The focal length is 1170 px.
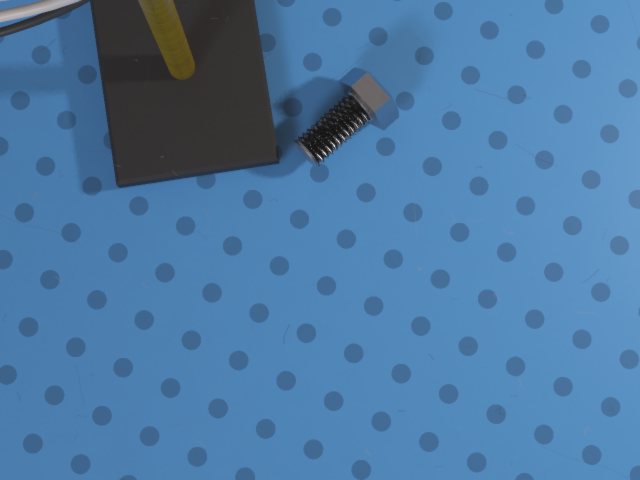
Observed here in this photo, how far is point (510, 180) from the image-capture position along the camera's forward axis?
0.633 m

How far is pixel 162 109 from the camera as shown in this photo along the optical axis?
2.027ft

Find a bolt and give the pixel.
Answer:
[349,116]

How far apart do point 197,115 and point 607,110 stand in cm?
22.3

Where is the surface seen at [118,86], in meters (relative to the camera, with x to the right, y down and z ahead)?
(-0.107, -0.081, 0.619)

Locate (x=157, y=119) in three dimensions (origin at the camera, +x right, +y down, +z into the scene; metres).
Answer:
(-0.086, -0.064, 0.617)

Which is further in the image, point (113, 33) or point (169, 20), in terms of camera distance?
point (113, 33)

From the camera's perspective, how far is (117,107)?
2.026ft

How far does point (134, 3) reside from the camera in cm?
62.3

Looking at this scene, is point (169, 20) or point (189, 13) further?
point (189, 13)

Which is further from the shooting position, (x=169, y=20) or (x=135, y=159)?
(x=135, y=159)

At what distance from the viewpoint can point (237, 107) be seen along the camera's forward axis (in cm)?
61.9

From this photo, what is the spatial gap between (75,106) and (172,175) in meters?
0.069

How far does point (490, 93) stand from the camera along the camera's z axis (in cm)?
63.8

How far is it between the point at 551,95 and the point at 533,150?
0.106 feet

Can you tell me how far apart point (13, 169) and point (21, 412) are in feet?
0.426

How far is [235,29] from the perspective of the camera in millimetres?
623

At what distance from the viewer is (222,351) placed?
0.621m
